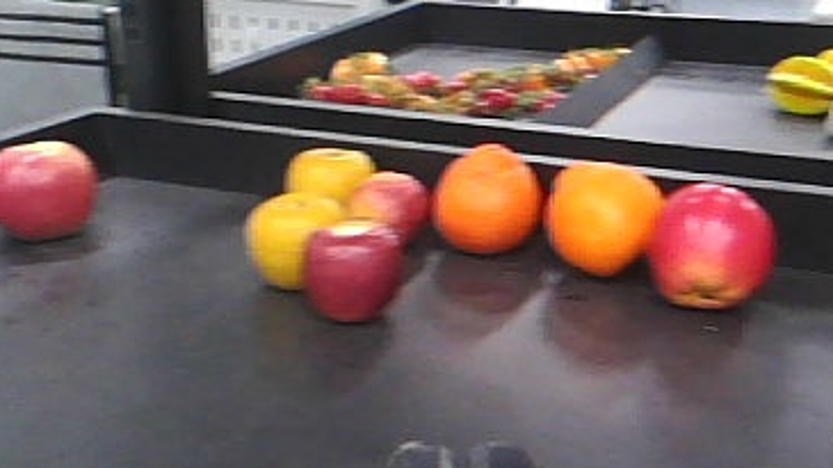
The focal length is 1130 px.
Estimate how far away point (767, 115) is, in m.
1.454
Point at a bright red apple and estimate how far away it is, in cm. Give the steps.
Pixel: (715, 238)
Edge pixels: (649, 245), (774, 245)
Span in the image = 774 - 649 = 125 px
Real span ≈ 9.4 cm
Depth = focal length * real span / span in the image = 1130 * 9.4 / 125 = 85.0 cm
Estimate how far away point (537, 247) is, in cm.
101.8
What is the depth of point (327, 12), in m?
1.880
